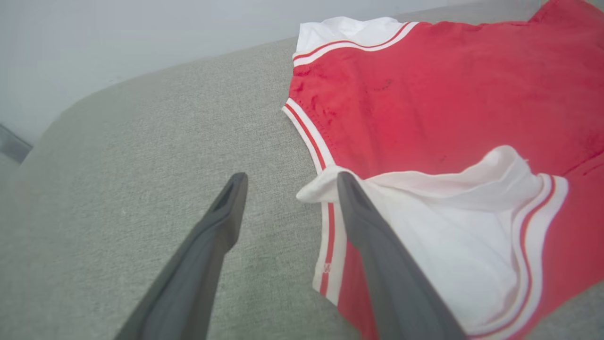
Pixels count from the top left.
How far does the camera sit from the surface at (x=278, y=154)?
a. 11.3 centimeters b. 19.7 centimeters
b
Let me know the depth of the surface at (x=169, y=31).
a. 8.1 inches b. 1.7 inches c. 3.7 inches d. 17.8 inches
d
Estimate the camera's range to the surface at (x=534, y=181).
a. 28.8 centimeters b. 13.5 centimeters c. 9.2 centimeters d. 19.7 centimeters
b
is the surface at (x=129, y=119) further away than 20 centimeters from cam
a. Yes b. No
a
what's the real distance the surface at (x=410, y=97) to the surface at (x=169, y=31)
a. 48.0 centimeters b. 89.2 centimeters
a
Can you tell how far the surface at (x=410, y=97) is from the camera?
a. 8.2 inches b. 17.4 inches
a
